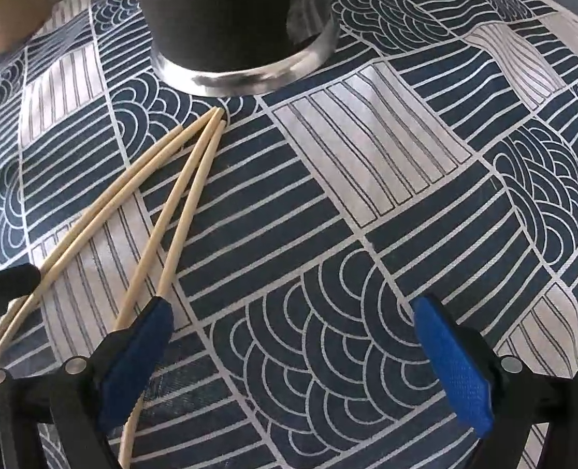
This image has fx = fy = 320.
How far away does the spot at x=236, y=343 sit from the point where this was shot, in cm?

11.6

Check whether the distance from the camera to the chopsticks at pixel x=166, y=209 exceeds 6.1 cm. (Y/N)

Y

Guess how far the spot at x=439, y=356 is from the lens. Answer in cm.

9.0

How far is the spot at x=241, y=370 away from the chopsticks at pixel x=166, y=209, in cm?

7.3

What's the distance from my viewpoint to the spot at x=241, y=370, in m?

0.112

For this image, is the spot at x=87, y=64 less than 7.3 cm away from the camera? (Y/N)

N

